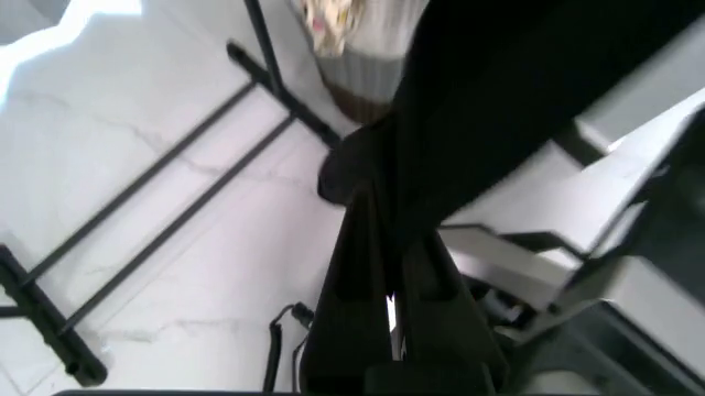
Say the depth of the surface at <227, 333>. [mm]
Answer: 766
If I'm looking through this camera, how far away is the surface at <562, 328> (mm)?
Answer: 323
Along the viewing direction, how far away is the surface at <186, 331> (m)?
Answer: 0.765
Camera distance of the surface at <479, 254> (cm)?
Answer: 56.9
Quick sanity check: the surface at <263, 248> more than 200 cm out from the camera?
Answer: Nope.
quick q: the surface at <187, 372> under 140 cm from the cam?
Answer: Yep.
